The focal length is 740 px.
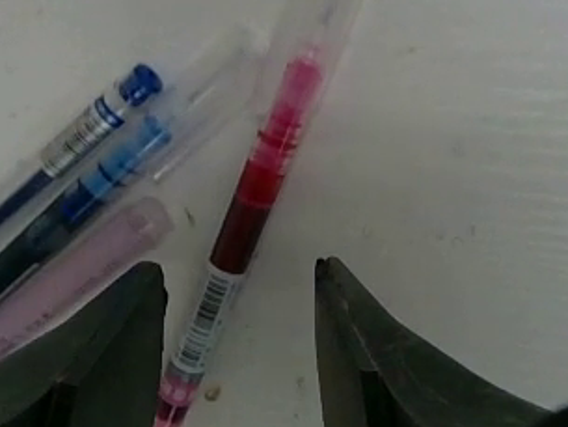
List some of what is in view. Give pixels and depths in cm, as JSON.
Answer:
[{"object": "red pen", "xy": [257, 194], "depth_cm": 17.0}]

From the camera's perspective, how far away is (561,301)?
163 mm

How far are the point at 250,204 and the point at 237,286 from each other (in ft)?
0.07

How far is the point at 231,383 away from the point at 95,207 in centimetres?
5.7

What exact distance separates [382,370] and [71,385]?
0.119 ft

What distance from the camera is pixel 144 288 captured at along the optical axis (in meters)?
0.12

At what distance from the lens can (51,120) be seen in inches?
7.40

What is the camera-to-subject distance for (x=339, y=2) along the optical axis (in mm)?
161

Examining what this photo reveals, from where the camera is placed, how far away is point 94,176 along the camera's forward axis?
183mm

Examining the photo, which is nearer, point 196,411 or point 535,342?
point 535,342

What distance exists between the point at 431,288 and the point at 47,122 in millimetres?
105

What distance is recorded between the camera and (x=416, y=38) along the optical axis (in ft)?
0.52

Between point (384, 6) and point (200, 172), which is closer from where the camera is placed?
point (384, 6)

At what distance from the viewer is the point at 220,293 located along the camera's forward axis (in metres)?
0.18

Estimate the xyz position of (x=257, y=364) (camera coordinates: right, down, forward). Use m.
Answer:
(-0.007, 0.038, 0.186)

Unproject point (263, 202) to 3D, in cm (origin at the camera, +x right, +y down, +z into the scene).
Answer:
(-0.5, -0.3, 17.1)

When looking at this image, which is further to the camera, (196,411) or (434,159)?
(196,411)

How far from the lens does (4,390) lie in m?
0.08
